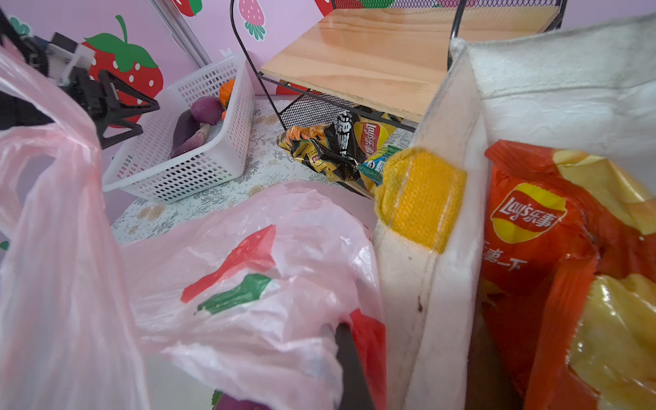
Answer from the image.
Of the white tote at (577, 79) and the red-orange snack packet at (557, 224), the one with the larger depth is the red-orange snack packet.
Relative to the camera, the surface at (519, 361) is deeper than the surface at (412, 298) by 7.6 cm.
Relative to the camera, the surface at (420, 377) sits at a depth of 9.3 cm.
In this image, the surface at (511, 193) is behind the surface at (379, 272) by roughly 4.0 cm.
